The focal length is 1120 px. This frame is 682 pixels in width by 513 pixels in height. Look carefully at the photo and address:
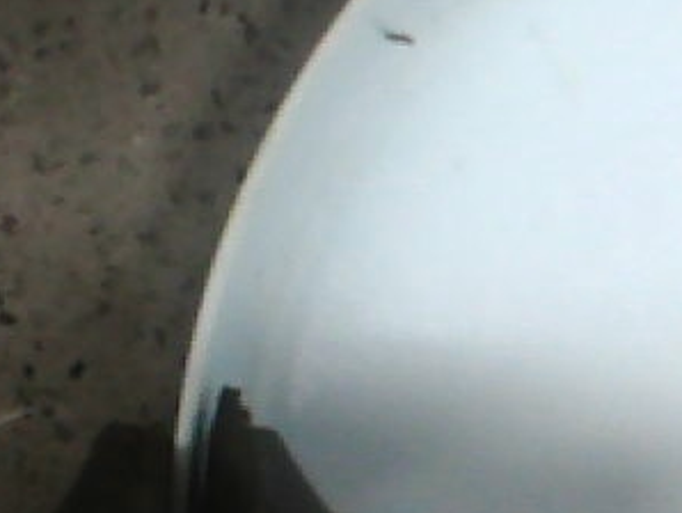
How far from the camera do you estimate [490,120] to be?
0.461ft

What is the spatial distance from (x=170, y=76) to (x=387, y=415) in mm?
49

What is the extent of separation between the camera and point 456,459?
0.14 metres

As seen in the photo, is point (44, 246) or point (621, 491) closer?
point (44, 246)

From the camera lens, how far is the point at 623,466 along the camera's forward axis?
14.7cm

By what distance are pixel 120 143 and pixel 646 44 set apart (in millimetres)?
67

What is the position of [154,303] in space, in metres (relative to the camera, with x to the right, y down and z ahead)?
(-0.021, 0.005, 0.127)

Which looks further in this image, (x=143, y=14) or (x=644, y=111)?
(x=644, y=111)

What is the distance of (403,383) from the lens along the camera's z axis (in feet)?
0.46

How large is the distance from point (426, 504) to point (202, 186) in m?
0.05

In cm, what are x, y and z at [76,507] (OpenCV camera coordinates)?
(-2.4, 2.3, 9.9)

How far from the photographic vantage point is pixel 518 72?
0.463 feet

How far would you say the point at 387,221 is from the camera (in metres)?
0.14

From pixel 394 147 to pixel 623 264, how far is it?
33 mm

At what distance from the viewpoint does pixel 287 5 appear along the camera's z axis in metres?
0.13

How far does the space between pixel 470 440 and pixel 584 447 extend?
0.58 inches

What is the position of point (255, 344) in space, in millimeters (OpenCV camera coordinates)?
(-10, 10, 133)

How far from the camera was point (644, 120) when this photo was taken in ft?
0.48

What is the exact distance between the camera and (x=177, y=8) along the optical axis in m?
0.13
